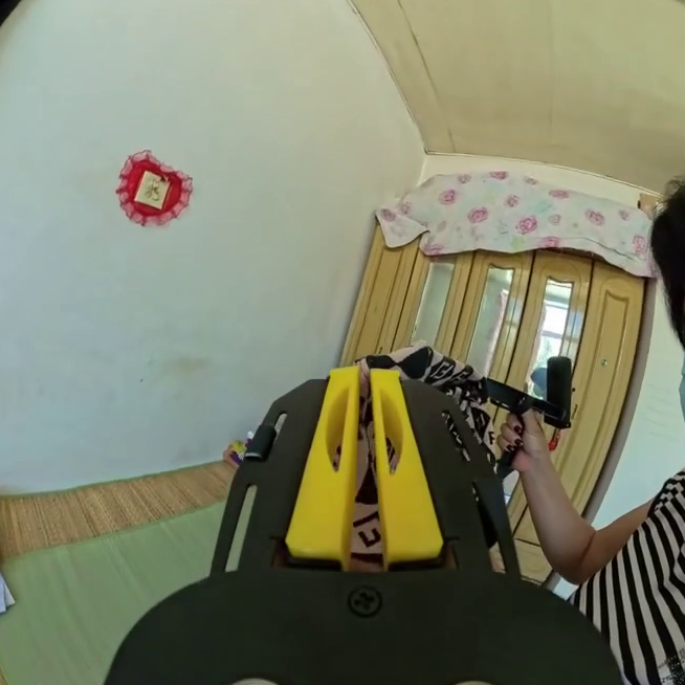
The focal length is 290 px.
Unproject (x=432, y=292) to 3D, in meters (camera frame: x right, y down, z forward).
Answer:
(0.588, -0.339, 1.895)

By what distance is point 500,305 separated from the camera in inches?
65.14

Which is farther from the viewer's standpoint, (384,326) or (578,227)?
(384,326)

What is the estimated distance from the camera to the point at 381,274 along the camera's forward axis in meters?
2.046

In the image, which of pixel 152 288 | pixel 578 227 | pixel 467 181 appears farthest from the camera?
pixel 467 181

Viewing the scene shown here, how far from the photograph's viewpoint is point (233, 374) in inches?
53.93

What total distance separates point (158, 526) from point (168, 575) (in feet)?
0.685

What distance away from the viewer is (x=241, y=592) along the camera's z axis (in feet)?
0.141

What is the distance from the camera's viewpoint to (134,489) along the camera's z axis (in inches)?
32.63

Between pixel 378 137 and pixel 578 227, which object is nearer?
pixel 578 227

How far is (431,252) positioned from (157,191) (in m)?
1.573

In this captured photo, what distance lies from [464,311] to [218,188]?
1.506m

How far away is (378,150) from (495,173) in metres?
0.836

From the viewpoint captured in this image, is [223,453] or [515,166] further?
[515,166]

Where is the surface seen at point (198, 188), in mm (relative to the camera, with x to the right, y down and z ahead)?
(-568, -614, 1014)

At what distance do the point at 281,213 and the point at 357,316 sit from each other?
3.076 feet

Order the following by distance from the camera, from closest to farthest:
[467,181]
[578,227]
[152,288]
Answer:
[152,288], [578,227], [467,181]

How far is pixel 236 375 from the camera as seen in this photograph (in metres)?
1.388

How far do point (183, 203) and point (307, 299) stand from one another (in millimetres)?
889

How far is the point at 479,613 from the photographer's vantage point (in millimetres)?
36

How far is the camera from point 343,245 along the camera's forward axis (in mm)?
1864

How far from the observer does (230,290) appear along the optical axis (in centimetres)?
127.3

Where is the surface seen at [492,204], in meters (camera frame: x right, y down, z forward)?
(0.946, -0.921, 1.661)
